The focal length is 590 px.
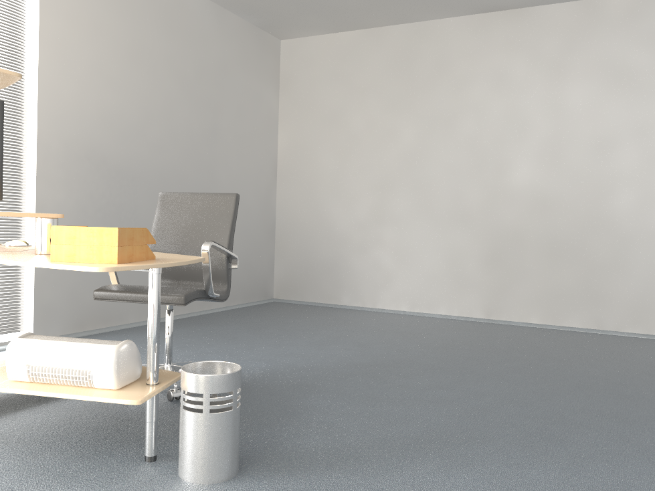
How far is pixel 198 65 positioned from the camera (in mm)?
5514

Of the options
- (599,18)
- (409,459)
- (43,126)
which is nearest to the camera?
(409,459)

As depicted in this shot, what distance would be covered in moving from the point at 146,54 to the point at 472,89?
305 centimetres

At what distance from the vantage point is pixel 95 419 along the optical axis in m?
2.60

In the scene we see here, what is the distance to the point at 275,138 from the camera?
6751mm

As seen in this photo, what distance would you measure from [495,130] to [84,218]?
3.76 m

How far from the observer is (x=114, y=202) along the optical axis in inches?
185

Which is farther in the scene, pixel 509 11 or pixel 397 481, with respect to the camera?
pixel 509 11

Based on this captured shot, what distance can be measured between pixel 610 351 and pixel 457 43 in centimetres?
323

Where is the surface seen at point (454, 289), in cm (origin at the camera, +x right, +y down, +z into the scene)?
(126, 44, 590)

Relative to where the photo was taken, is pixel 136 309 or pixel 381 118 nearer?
pixel 136 309

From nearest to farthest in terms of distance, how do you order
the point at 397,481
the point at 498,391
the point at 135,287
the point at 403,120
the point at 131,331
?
the point at 397,481 → the point at 135,287 → the point at 498,391 → the point at 131,331 → the point at 403,120

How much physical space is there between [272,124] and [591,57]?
10.8 ft

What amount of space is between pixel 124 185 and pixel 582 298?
161 inches

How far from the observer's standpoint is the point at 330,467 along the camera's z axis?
2158 mm

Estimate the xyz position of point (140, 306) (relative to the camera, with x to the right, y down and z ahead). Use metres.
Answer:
(-1.57, 0.51, 4.98)

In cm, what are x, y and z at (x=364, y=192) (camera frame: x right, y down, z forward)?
(39, -56, 633)

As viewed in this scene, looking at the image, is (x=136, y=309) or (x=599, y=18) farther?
(x=599, y=18)

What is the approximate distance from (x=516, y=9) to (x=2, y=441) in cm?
538

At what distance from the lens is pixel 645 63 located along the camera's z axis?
5.12m

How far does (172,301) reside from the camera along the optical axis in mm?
2778

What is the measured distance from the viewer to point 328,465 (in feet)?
7.13

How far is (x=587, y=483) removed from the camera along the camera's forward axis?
208 cm
